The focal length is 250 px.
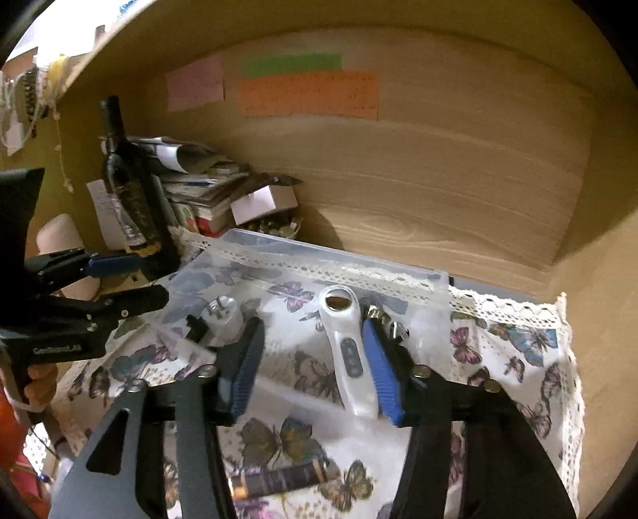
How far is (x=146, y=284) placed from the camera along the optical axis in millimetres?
329

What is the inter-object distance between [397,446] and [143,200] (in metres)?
0.404

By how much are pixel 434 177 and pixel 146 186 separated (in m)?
0.389

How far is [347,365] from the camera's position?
0.677 feet

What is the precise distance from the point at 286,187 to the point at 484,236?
30.2 centimetres

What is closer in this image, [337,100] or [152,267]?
[337,100]

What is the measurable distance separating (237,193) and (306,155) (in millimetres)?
111

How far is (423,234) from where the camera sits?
33.1cm

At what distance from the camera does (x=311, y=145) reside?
0.318 metres

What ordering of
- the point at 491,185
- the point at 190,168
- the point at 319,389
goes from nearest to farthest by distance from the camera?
the point at 319,389
the point at 491,185
the point at 190,168

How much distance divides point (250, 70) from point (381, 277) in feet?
1.162

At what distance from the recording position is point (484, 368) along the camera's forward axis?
20.2 centimetres

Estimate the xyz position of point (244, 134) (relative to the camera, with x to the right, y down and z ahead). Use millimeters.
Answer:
(-108, -206, 341)

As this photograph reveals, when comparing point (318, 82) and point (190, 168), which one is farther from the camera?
point (190, 168)

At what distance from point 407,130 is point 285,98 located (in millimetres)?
171

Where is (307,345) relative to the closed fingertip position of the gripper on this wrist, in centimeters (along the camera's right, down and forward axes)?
(-0.7, 4.7, 11.8)

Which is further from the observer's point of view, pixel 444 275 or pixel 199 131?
pixel 199 131

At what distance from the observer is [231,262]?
0.338 metres

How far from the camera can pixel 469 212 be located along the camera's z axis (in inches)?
11.10

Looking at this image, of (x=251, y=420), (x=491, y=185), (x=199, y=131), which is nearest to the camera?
(x=251, y=420)

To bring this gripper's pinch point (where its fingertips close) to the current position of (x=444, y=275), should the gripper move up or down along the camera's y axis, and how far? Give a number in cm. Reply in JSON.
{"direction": "up", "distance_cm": 2.6}

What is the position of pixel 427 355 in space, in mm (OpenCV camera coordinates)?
(121, 95, 227)

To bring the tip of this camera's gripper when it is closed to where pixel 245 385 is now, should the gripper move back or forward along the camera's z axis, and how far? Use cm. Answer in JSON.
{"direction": "back", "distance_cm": 5.0}

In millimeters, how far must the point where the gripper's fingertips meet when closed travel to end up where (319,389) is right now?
111

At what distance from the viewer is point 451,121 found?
0.740ft

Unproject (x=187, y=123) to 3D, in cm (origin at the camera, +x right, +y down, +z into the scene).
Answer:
(-23.1, -26.0, 35.8)

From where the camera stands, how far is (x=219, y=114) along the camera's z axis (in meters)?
0.331
